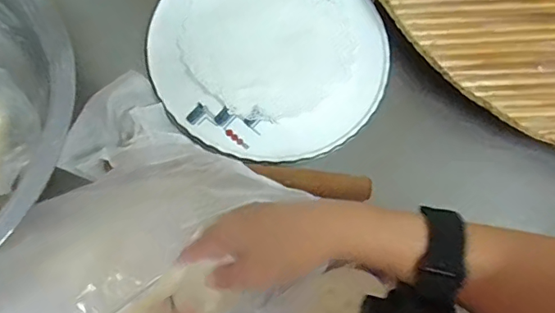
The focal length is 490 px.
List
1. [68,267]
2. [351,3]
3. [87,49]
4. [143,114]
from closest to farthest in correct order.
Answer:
[68,267] < [143,114] < [351,3] < [87,49]

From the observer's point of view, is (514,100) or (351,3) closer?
(514,100)

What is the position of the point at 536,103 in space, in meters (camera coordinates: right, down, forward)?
(0.274, -0.056, 0.532)

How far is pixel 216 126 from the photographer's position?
532 millimetres

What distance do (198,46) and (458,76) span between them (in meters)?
0.292

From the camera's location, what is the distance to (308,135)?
537mm

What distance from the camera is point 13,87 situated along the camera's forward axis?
1.635 ft

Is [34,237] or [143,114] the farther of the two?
[143,114]

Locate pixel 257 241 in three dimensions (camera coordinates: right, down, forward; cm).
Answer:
(-1.4, 5.9, 33.8)

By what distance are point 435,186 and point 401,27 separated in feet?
0.632

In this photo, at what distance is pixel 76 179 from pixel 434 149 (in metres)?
0.409

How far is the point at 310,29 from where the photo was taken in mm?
573

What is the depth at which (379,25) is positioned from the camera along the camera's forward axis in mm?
583

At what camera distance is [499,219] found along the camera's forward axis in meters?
0.581

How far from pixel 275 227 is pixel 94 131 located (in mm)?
279

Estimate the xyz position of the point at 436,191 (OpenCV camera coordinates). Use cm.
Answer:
(19.0, 4.2, 59.6)

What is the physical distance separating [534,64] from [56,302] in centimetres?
52.6

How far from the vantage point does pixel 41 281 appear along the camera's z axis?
35.5 centimetres

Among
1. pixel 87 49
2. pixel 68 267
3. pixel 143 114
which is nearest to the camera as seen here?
pixel 68 267

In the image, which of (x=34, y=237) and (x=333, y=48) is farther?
(x=333, y=48)

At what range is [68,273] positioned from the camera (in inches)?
13.91

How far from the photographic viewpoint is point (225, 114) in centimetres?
53.6

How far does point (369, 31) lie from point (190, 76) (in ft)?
0.717
